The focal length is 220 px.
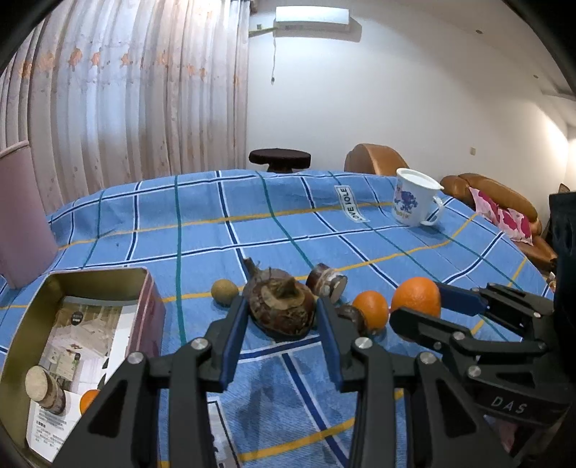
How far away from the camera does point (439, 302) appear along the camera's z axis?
121 mm

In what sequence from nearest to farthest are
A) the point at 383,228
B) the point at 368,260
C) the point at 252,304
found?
the point at 252,304, the point at 368,260, the point at 383,228

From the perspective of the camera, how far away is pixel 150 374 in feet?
0.201

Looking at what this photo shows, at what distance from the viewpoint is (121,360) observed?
130 mm

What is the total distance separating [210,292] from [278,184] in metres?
0.239

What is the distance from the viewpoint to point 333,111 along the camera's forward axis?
2064mm

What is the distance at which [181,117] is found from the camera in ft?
4.088

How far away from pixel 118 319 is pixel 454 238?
0.540 metres

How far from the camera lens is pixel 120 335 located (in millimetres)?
150

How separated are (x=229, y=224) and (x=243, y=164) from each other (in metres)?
2.203

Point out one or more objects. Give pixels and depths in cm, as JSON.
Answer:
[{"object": "tin", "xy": [144, 309], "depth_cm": 14.0}, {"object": "brown husked fruit", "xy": [278, 310], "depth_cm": 11.0}]

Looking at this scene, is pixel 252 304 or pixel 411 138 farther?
pixel 411 138

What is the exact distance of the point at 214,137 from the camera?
177.4 centimetres

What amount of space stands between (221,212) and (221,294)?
187 millimetres

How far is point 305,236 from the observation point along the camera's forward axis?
32.2 cm

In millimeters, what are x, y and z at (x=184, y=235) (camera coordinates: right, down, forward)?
(-143, -16, 303)

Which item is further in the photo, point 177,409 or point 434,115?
point 434,115

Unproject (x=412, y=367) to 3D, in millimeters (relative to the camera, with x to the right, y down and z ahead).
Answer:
(50, 46, 64)
